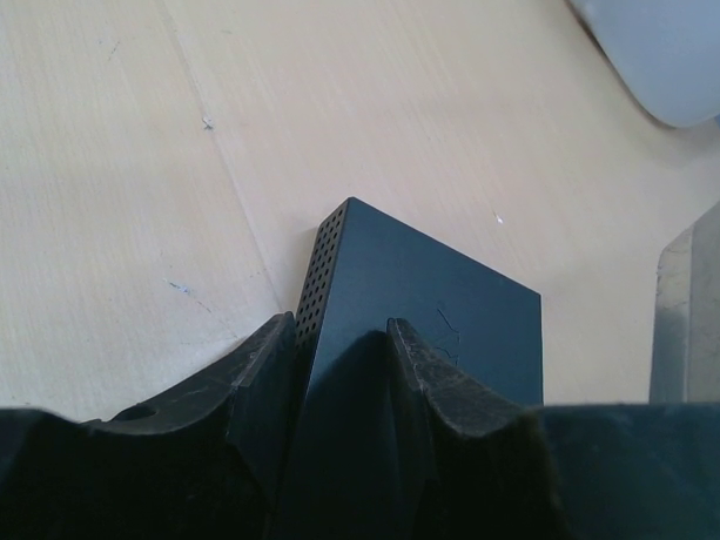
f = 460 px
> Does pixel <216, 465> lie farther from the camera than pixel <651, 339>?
No.
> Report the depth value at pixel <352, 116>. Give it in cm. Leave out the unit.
21.4
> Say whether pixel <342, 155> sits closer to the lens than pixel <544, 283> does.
Yes.
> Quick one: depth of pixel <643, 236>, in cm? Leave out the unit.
33.0
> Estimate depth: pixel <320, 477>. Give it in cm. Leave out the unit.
12.2
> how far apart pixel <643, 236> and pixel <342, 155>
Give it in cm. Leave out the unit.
24.9
